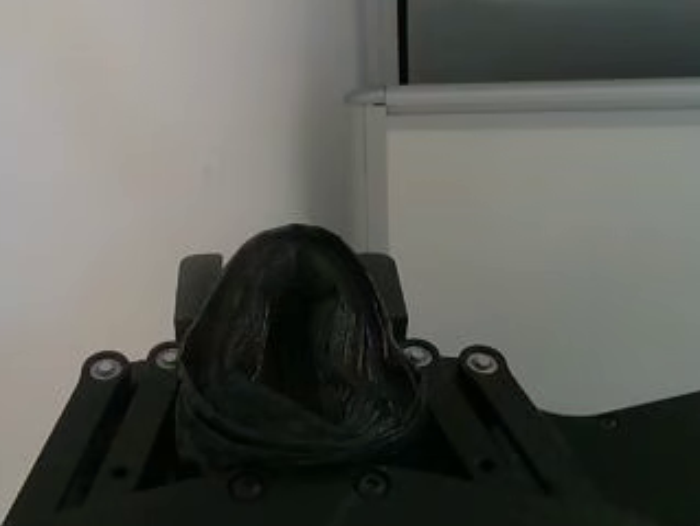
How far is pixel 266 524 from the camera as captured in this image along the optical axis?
0.13 m

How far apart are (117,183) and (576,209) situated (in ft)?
1.92

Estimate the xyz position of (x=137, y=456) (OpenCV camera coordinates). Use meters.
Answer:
(-0.035, 0.032, 0.141)

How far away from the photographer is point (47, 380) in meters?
0.39

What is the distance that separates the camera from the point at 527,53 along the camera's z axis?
4.440 feet

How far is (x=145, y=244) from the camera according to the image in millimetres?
484

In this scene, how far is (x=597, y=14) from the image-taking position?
1.31 metres

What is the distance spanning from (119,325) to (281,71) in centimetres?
36.9

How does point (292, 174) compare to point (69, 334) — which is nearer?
point (69, 334)

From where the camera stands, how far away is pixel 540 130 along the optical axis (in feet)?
2.92

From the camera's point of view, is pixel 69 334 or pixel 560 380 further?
pixel 560 380

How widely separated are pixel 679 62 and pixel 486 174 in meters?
0.57

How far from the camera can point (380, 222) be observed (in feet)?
3.14

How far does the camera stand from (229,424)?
143 millimetres

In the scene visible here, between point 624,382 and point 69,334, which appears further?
point 624,382

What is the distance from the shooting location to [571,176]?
0.90m

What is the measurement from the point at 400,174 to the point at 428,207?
47 mm

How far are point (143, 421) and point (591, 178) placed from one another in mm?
810

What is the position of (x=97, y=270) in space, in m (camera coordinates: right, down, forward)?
(-0.128, 0.004, 0.429)

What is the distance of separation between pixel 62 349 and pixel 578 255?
0.65 meters

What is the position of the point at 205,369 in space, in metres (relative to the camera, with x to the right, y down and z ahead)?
(-0.025, 0.018, 0.150)
